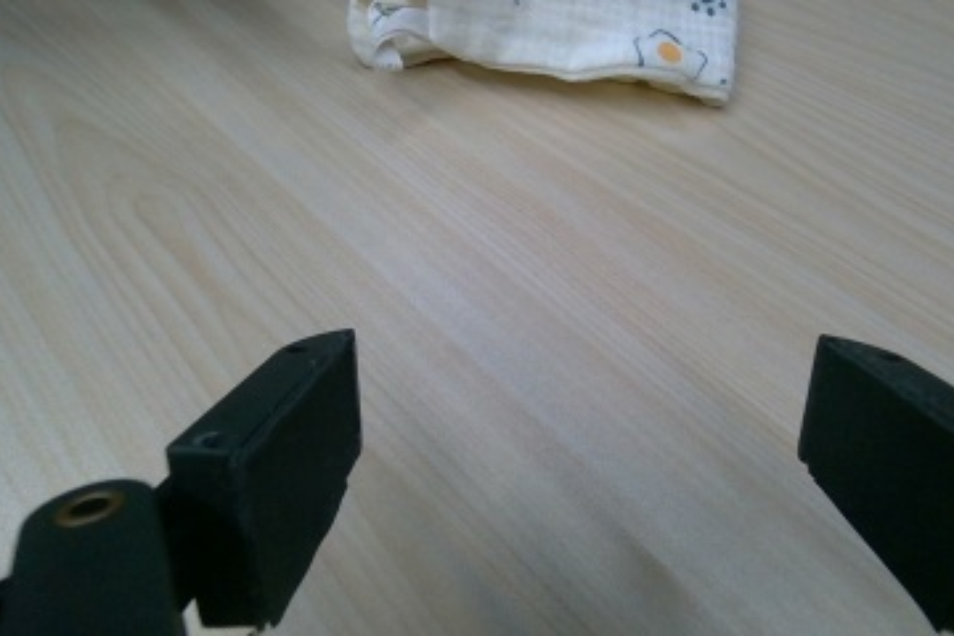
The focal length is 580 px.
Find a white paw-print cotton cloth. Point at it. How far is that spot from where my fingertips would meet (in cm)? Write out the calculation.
Where the fingertips would meet: pixel (569, 351), depth ≈ 11.2 cm
White paw-print cotton cloth: pixel (658, 43), depth ≈ 22.2 cm
Forward = object depth − fingertip depth = 22.2 − 11.2 = 11.0 cm
Right of the fingertips ≈ 4.3 cm
Down from the fingertips ≈ -11.3 cm
Total distance = √(forward² + right² + down²) = √(11.0² + 4.3² + (-11.3)²) = 16.3 cm
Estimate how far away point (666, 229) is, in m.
0.19
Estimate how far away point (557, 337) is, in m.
0.16
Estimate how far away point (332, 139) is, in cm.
20.3
